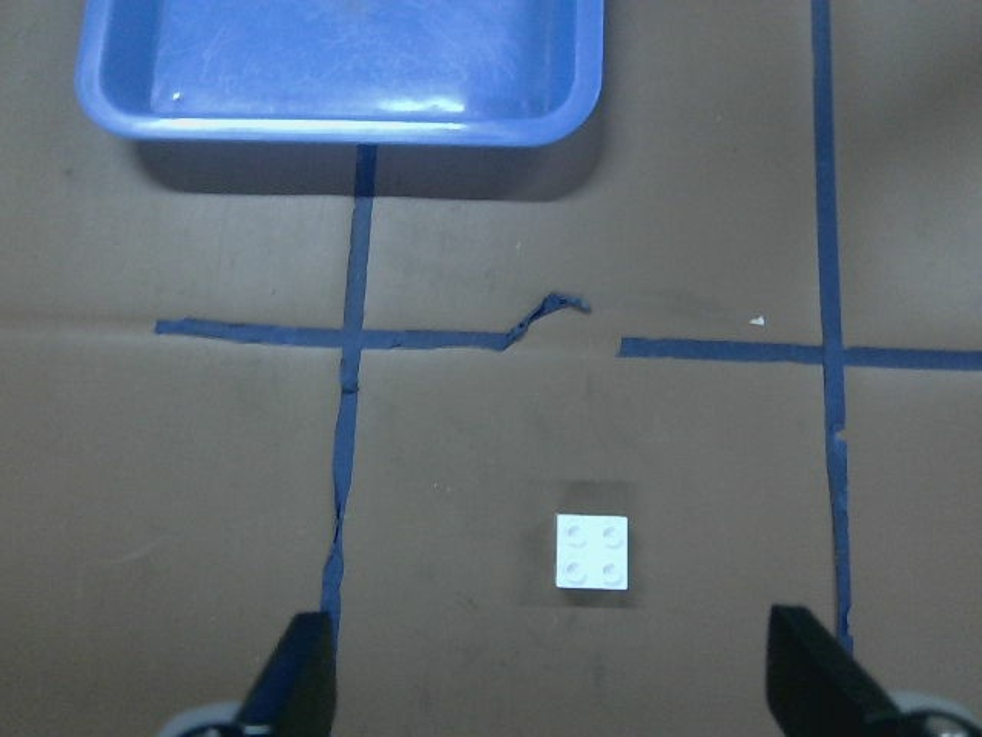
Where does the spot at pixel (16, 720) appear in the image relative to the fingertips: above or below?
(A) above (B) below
B

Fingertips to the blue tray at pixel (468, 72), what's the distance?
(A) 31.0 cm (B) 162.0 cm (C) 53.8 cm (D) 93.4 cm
A

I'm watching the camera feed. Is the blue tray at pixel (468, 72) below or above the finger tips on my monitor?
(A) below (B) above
B

